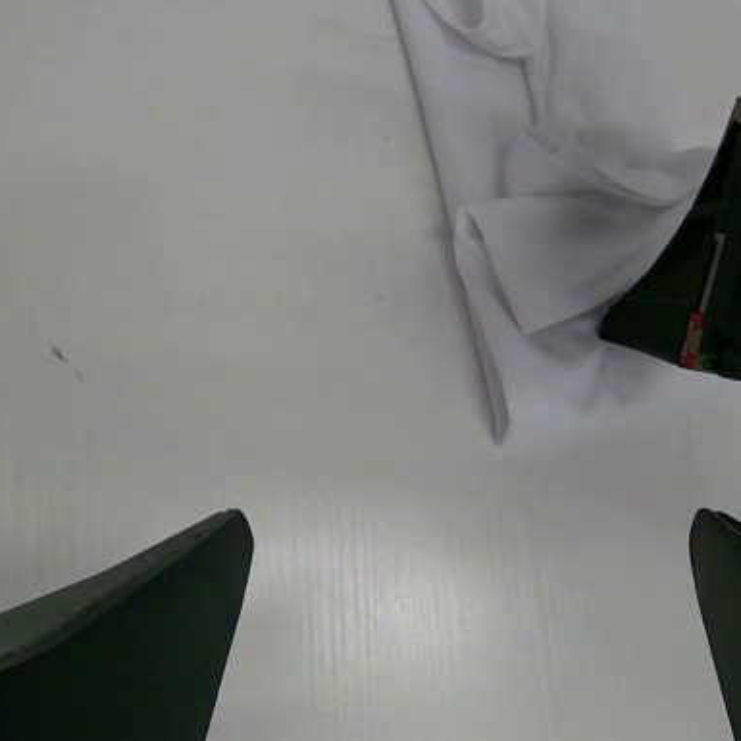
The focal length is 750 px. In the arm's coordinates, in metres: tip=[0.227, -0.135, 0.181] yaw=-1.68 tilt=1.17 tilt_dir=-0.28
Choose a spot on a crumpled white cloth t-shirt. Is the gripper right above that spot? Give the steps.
Crumpled white cloth t-shirt: at (559, 237)
Going straight down, the gripper lands at: (293, 572)
Offset right in the picture ~ 0.117 m
Offset up in the picture ~ 0.164 m
Picture right, in the arm's axes = (cos(yaw), sin(yaw)) = (cos(-1.68), sin(-1.68)) = (-0.109, -0.994)
Picture up, in the arm's axes = (-sin(yaw), cos(yaw)) = (0.994, -0.109)
Move = offset right * picture right + offset up * picture up = 0.117 * (-0.109, -0.994) + 0.164 * (0.994, -0.109) = (0.150, -0.134) m
Goal = tip + move = (0.227, -0.135) + (0.150, -0.134) = (0.377, -0.269) m
Length of the move = sqrt(0.150**2 + (-0.134)**2) = 0.201 m
Lined up (within 0.02 m)? 0.201 >= 0.02, so no
